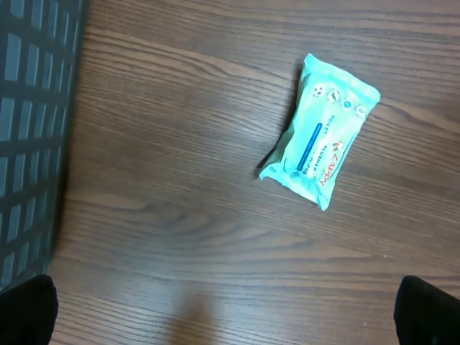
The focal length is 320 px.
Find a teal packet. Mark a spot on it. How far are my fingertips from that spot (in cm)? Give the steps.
Where the fingertips would meet: pixel (218, 294), depth ≈ 9.5 cm
Teal packet: pixel (337, 99), depth ≈ 30.2 cm
Forward = object depth - fingertip depth = 30.2 - 9.5 = 20.7 cm
Right of the fingertips ≈ 11.0 cm
Down from the fingertips ≈ -10.9 cm
Distance = √(forward² + right² + down²) = √(20.7² + 11.0² + (-10.9)²) = 25.9 cm
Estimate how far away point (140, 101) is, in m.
0.330
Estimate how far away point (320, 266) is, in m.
0.359
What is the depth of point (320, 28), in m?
0.320
